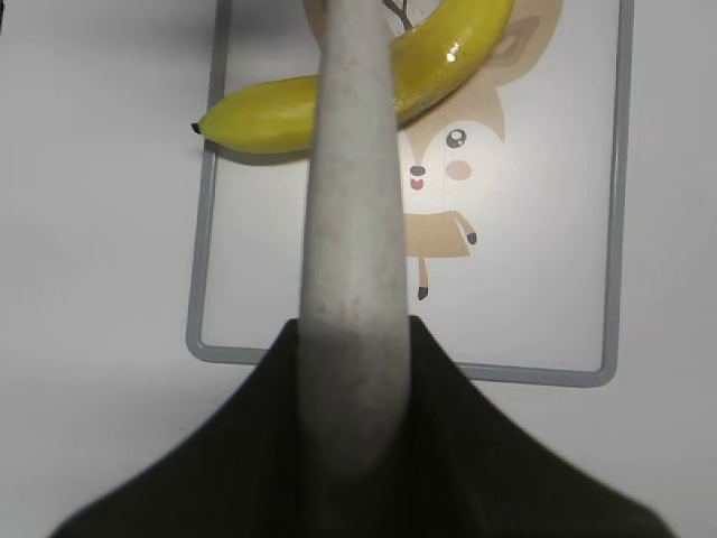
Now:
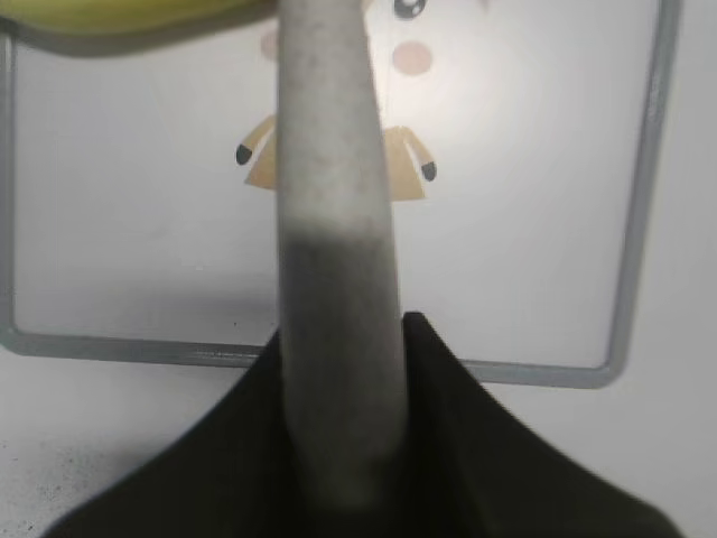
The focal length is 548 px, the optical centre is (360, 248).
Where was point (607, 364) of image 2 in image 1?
[602, 369]
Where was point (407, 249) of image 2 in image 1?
[458, 289]
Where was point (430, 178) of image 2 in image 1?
[473, 243]
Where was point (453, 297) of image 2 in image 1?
[490, 322]
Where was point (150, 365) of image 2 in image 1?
hidden
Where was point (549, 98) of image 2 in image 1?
[547, 192]
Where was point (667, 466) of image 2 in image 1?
[649, 448]
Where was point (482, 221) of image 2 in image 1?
[507, 271]
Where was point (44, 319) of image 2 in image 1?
[221, 336]
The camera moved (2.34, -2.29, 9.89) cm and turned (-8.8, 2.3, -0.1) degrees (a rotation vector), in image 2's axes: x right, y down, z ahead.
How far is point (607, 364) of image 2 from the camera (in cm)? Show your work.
Same point in image 1: (602, 369)
Lens distortion: small
With the camera's turn undone = (602, 369) rotated by (8.8, -2.3, 0.1) degrees = (571, 282)
Disparity in y = 282 - 364 = -82 px
Pixels from centre = 282 - 248 = 34 px
Depth = (focal length × move down - pixels from centre × move ahead) / disparity = (548 × (-2.29) - 34 × 9.89) / (-82) = (-1254.92 - 336.26) / (-82) = -1591.18 / (-82) = 19.4 cm
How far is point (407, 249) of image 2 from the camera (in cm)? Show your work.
Same point in image 1: (458, 289)
Lens distortion: small
With the camera's turn undone = (458, 289) rotated by (8.8, -2.3, 0.1) degrees = (435, 205)
Disparity in y = 205 - 249 = -44 px
Pixels from centre = 205 - 248 = -43 px
Depth = (focal length × move down - pixels from centre × move ahead) / disparity = (548 × (-2.29) - (-43) × 9.89) / (-44) = (-1254.92 - (-425.27)) / (-44) = -829.65 / (-44) = 18.9 cm
